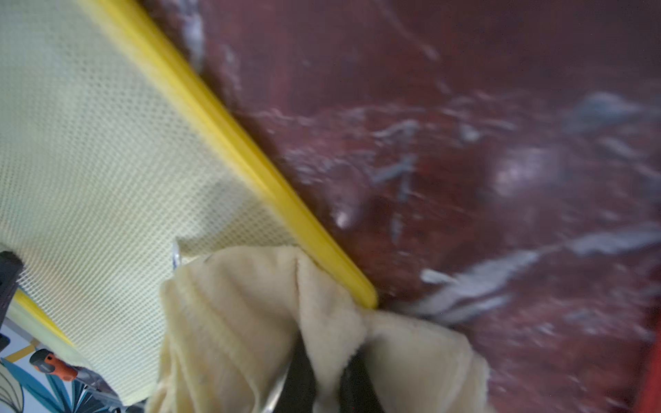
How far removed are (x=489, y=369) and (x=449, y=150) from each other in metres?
0.09

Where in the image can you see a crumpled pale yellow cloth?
(232,315)

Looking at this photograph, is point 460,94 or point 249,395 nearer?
point 460,94

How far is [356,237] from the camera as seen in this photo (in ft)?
0.26

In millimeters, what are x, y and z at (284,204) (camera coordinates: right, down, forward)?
(-13, 0, 75)

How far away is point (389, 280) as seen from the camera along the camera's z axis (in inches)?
3.34

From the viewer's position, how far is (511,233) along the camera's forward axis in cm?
6.3

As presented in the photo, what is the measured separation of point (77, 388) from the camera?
0.52 metres

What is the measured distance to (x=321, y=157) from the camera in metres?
0.07

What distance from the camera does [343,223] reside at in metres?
0.08

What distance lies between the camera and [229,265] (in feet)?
0.26

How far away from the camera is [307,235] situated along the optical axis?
3.09 inches

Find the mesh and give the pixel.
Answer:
(107, 160)

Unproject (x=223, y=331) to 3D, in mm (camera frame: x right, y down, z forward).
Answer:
(-33, 39, 76)

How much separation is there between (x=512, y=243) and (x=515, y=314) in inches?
1.10

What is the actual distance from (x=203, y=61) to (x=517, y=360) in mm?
140

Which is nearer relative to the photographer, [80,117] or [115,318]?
[80,117]

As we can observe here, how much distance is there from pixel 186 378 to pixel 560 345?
0.398 ft

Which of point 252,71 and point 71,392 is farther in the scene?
point 71,392
